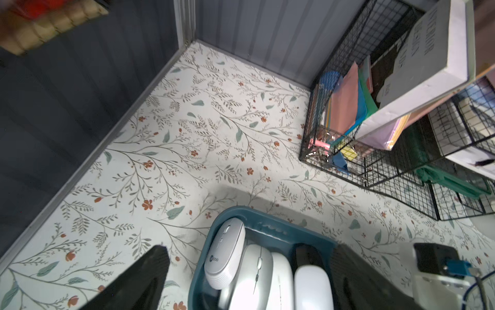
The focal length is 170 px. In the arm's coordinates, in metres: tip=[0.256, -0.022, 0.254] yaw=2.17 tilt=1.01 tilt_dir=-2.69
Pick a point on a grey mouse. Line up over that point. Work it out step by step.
Grey mouse: at (251, 289)
Going straight down, the gripper lands at: (220, 258)
Gap right in the picture ≈ 0.043 m
Gap up in the picture ≈ -0.033 m
Picture right, in the arm's axes = (cos(yaw), sin(yaw)) = (cos(2.17), sin(2.17)) = (-0.564, 0.826)
Picture up, in the arm's axes = (-sin(yaw), cos(yaw)) = (-0.826, -0.564)
Move = gap right · picture right + gap up · picture up = 0.043 · (-0.564, 0.826) + (-0.033) · (-0.826, -0.564) = (0.003, 0.054) m
Target = tip + move = (0.256, -0.022) + (0.003, 0.054) = (0.259, 0.032) m
Distance to move = √(0.003² + 0.054²) = 0.054 m
Lined up already (within 0.02 m)? 0.054 ≥ 0.02, so no
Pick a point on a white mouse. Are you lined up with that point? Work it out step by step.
White mouse: at (224, 255)
Going straight down, the gripper lands at: (220, 258)
Gap right in the picture ≈ 0.004 m
Gap up in the picture ≈ 0.002 m
Picture right, in the arm's axes = (cos(yaw), sin(yaw)) = (cos(2.17), sin(2.17)) = (-0.564, 0.826)
Picture up, in the arm's axes = (-sin(yaw), cos(yaw)) = (-0.826, -0.564)
Move = gap right · picture right + gap up · picture up = 0.004 · (-0.564, 0.826) + 0.002 · (-0.826, -0.564) = (-0.004, 0.002) m
Target = tip + move = (0.256, -0.022) + (-0.004, 0.002) = (0.252, -0.020) m
Distance to move = √((-0.004)² + 0.002²) = 0.004 m
Lined up (within 0.02 m)? 0.004 < 0.02, so yes
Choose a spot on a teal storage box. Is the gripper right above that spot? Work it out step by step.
Teal storage box: at (272, 233)
Going straight down, the gripper lands at: (220, 258)
Gap right in the picture ≈ 0.099 m
Gap up in the picture ≈ 0.039 m
Picture right, in the arm's axes = (cos(yaw), sin(yaw)) = (cos(2.17), sin(2.17)) = (-0.564, 0.826)
Picture up, in the arm's axes = (-sin(yaw), cos(yaw)) = (-0.826, -0.564)
Move = gap right · picture right + gap up · picture up = 0.099 · (-0.564, 0.826) + 0.039 · (-0.826, -0.564) = (-0.088, 0.060) m
Target = tip + move = (0.256, -0.022) + (-0.088, 0.060) = (0.168, 0.038) m
Distance to move = √((-0.088)² + 0.060²) = 0.107 m
Lined up (within 0.02 m)? 0.107 ≥ 0.02, so no
